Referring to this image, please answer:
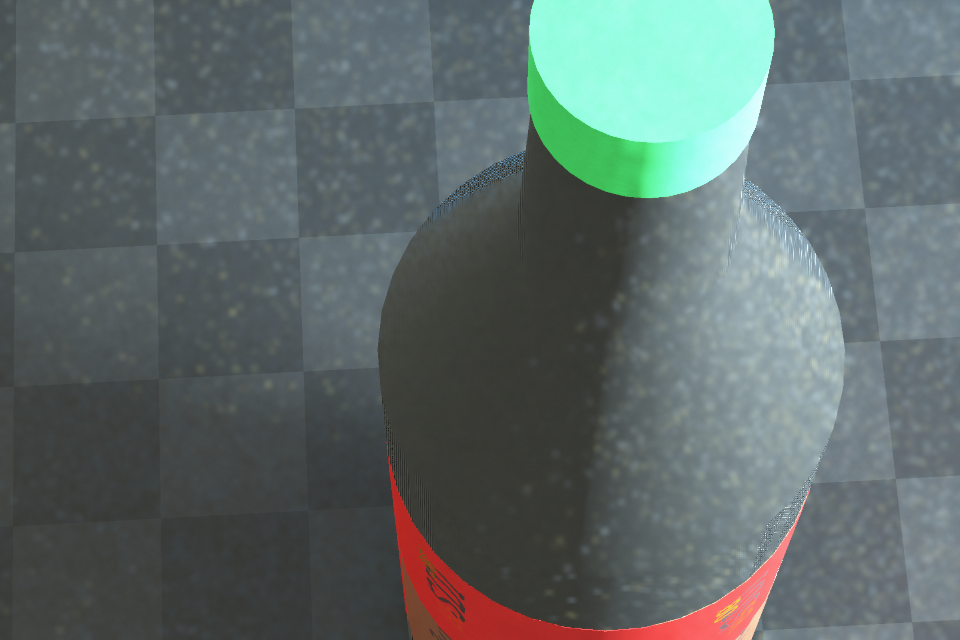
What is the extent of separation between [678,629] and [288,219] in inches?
8.38

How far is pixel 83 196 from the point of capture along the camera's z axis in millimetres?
646

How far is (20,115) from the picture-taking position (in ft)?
2.144

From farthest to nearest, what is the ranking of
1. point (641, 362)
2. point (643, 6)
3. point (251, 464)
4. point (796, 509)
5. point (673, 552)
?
point (251, 464)
point (796, 509)
point (673, 552)
point (641, 362)
point (643, 6)

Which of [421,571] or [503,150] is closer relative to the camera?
[421,571]

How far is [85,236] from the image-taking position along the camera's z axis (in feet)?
2.107

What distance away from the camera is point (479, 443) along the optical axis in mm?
410

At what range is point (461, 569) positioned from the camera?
452 millimetres

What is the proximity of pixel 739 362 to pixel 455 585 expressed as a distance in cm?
9.1

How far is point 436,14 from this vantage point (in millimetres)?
663

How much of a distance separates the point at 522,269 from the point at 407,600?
0.173 meters

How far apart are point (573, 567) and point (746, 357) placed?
0.157 ft

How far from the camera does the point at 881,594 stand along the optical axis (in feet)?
2.004

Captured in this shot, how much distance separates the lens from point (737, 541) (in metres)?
0.423

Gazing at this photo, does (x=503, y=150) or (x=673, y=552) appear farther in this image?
(x=503, y=150)

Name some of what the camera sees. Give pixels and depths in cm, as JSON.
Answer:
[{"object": "bottle", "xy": [610, 348], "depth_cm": 38.3}]

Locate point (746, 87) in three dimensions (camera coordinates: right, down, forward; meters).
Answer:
(0.032, -0.028, 0.324)

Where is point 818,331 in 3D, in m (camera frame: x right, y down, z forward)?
(0.053, 0.002, 0.421)
